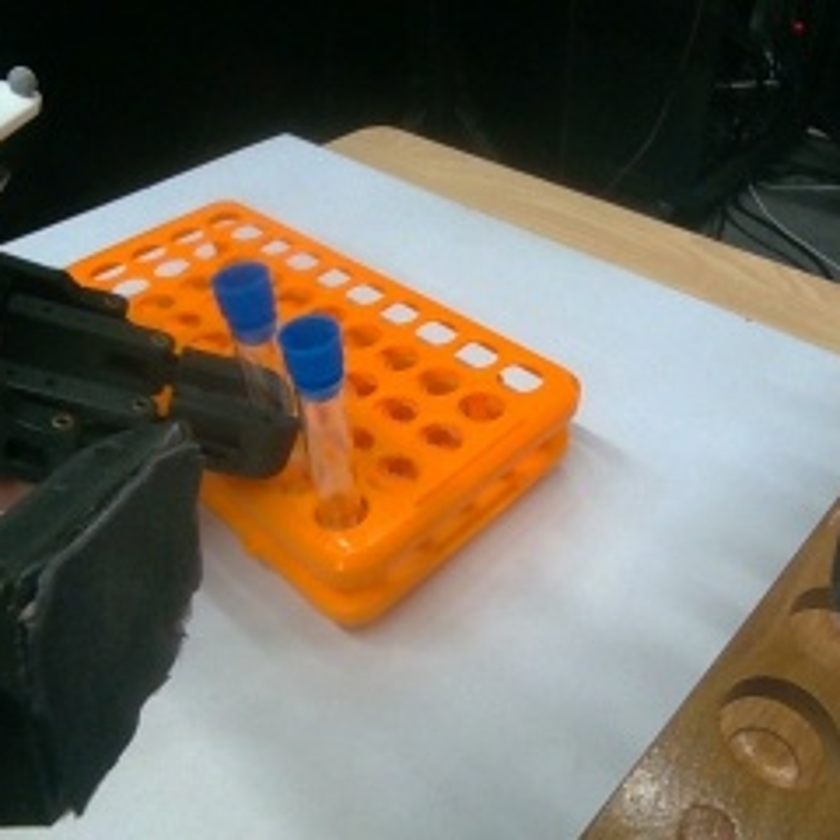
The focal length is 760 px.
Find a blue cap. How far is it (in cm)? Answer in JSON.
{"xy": [243, 281], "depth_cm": 20.5}
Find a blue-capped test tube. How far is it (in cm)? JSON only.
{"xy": [309, 337], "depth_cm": 19.3}
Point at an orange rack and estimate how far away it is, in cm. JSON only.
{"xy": [463, 400], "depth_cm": 28.4}
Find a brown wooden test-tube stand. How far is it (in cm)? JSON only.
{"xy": [834, 726], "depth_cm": 14.7}
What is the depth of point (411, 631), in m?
0.265
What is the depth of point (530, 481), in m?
0.296
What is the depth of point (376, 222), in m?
0.491
